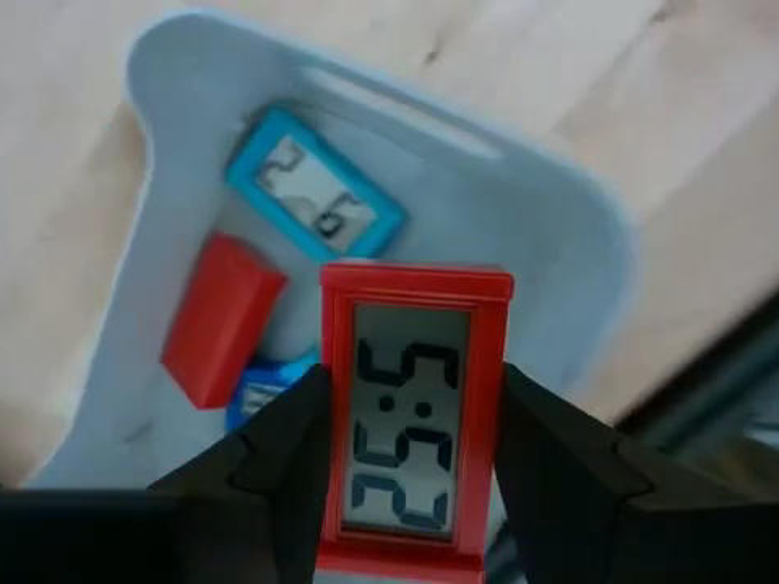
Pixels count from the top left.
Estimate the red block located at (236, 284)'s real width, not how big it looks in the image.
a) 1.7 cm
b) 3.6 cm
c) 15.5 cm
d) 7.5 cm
b) 3.6 cm
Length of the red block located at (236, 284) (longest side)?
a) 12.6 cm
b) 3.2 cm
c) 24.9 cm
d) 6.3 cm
d) 6.3 cm
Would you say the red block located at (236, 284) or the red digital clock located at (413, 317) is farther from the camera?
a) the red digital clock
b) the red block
b) the red block
